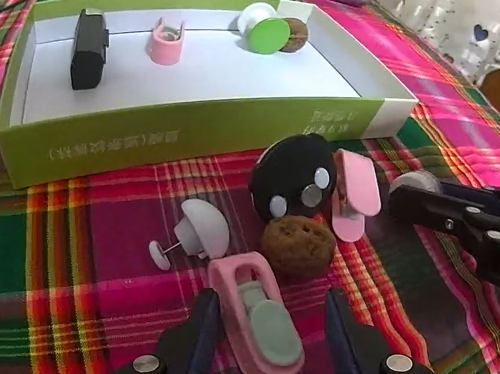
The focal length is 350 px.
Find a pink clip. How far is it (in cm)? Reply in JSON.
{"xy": [356, 197], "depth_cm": 15.3}
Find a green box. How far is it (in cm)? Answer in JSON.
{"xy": [54, 131], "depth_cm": 11.4}
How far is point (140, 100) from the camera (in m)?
0.183
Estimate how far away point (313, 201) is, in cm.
15.7
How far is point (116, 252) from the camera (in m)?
0.128
